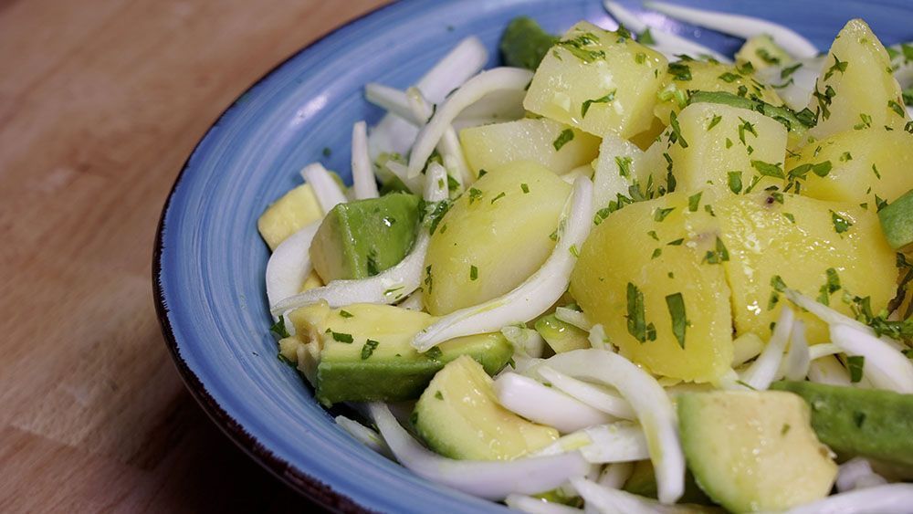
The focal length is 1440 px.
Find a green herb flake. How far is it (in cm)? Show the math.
Position in the image: (638, 316)
Endpoints: (629, 282), (645, 341)
Apparent size = sqrt((645 - 629)^2 + (341 - 282)^2) = 61 px
Physical size: about 1.1 cm
Depth = focal length * physical size / apparent size = 1440 * 1.1 / 61 = 26.0 cm
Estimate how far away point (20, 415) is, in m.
0.34
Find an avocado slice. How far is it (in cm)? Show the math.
Position in the image: (382, 351)
Endpoints: (296, 335), (509, 357)
Apparent size = sqrt((509 - 296)^2 + (357 - 335)^2) = 214 px
Physical size: about 4.2 cm
Depth = focal length * physical size / apparent size = 1440 * 4.2 / 214 = 28.3 cm
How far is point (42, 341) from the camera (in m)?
0.36
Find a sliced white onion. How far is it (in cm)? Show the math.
Position in the image: (477, 471)
Endpoints: (381, 435), (585, 473)
Apparent size = sqrt((585 - 381)^2 + (473 - 435)^2) = 208 px
Physical size: about 3.7 cm
Depth = focal length * physical size / apparent size = 1440 * 3.7 / 208 = 25.6 cm
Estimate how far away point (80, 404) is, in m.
0.34
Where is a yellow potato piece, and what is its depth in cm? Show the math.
Position in the image: (658, 280)
Endpoints: (622, 209), (704, 381)
Apparent size = sqrt((704 - 622)^2 + (381 - 209)^2) = 191 px
Physical size: about 3.5 cm
Depth = focal length * physical size / apparent size = 1440 * 3.5 / 191 = 26.4 cm
